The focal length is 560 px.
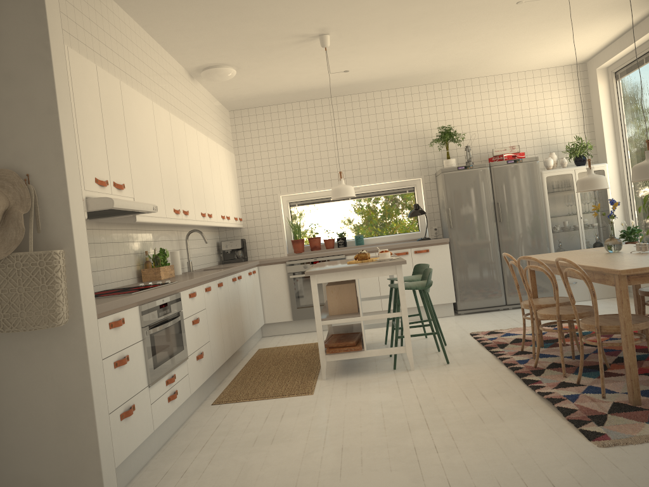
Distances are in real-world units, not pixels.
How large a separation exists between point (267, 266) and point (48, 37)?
15.0 ft

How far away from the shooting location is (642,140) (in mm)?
6289

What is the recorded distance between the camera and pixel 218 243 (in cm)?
725

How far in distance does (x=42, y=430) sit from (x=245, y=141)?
5365 millimetres

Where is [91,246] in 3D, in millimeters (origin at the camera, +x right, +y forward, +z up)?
(-1575, 3799, -47)

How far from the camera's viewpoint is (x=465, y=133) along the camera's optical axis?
6.61 metres

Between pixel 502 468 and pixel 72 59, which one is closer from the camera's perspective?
pixel 502 468

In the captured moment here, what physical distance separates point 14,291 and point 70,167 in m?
0.56

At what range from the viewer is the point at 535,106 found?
710cm

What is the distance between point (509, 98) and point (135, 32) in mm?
4756

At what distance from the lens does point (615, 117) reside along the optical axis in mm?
6780

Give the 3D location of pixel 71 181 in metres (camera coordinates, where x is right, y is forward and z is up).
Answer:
(-1.08, 2.39, 0.25)

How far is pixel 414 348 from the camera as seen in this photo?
5.18 metres

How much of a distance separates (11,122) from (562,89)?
6.54 meters

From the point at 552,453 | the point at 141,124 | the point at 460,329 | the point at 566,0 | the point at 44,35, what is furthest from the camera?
the point at 460,329

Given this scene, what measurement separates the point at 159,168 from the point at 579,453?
11.1ft

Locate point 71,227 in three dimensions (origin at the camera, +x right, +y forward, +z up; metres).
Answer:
(-1.06, 2.36, 0.05)

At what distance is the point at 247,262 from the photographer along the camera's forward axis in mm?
6450

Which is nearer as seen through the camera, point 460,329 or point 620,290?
point 620,290

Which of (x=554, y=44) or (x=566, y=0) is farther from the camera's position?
(x=554, y=44)

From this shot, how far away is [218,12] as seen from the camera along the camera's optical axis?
426 centimetres

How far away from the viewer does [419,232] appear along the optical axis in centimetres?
735

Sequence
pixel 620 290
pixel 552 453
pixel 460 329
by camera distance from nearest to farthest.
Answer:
pixel 552 453 → pixel 620 290 → pixel 460 329
